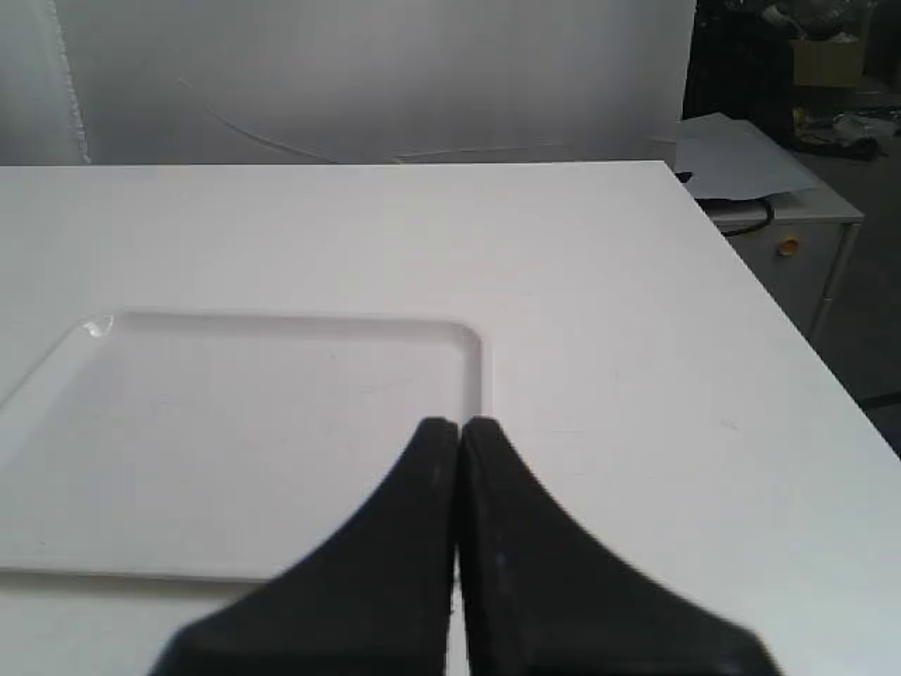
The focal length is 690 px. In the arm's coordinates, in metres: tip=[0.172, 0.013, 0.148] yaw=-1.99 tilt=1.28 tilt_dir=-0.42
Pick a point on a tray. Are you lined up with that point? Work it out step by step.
Tray: at (241, 438)
Where the gripper would land if lowered vertically: below the image
Error right in the image ≈ -0.106 m
Error up in the image ≈ 0.173 m
Image right, in the arm's axes = (cos(yaw), sin(yaw)) = (cos(-1.99), sin(-1.99)) = (-0.407, -0.913)
Image up, in the arm's axes = (-sin(yaw), cos(yaw)) = (0.913, -0.407)
Move = error right · image right + error up · image up = -0.106 · (-0.407, -0.913) + 0.173 · (0.913, -0.407) = (0.201, 0.026) m
Goal = tip + move = (0.172, 0.013) + (0.201, 0.026) = (0.373, 0.039) m
Distance to move = √(0.201² + 0.026²) = 0.203 m
Lined up (within 0.02 m)? 0.203 ≥ 0.02, so no
